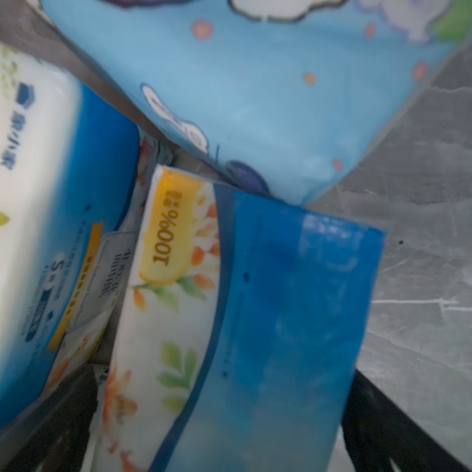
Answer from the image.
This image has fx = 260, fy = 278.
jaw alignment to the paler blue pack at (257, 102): 0.8 cm right, 8.5 cm up.
